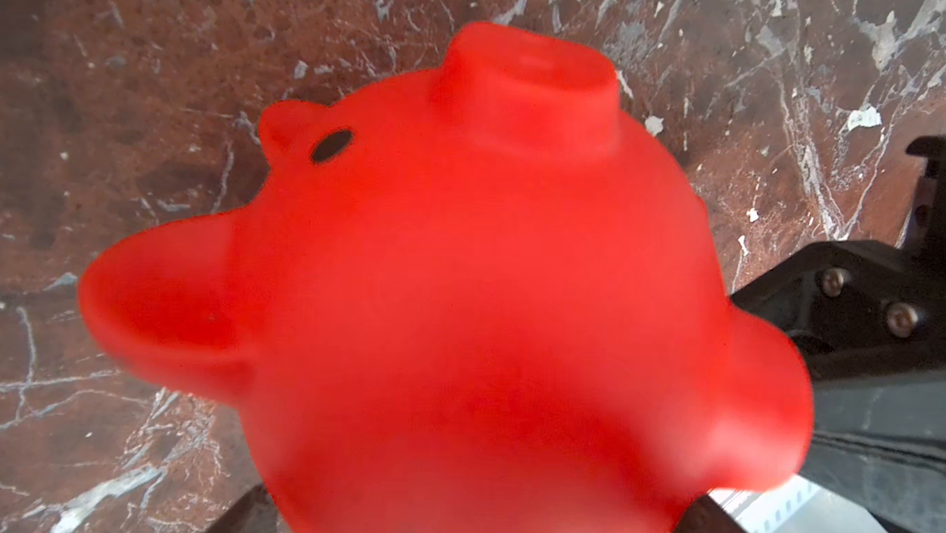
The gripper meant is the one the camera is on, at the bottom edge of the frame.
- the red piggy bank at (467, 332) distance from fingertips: 0.050m
